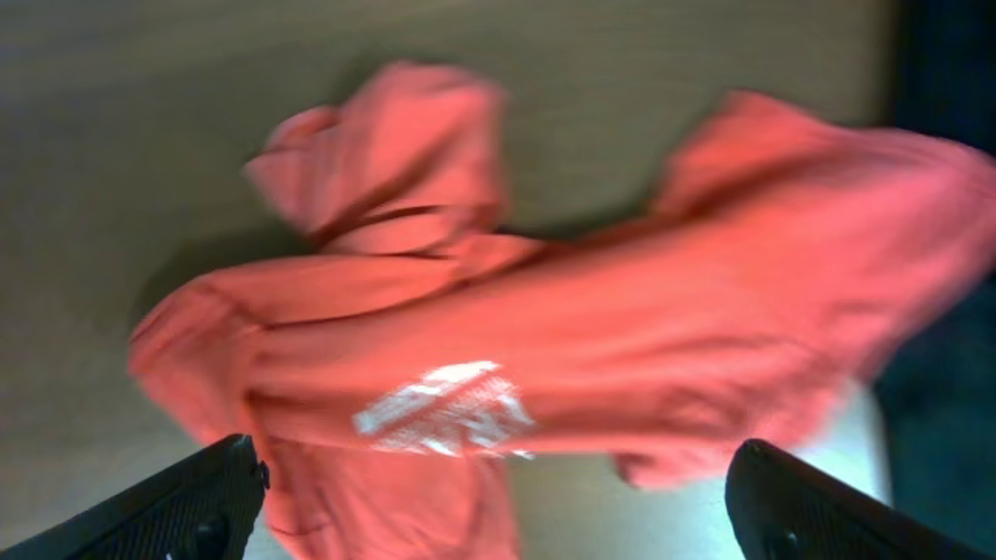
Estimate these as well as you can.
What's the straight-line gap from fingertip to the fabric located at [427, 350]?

Roughly 0.237 m.

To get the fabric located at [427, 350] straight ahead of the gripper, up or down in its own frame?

Down.

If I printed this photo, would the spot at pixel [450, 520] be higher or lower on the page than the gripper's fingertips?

Lower.

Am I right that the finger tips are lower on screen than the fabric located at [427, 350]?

Yes.

